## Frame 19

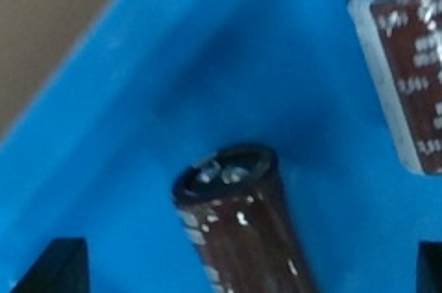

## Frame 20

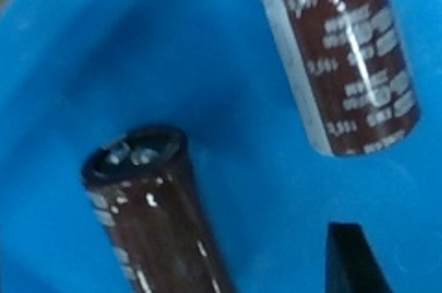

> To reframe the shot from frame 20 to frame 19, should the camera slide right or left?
left
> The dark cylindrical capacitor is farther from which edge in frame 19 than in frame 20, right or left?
left
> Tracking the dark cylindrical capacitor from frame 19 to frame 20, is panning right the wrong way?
yes
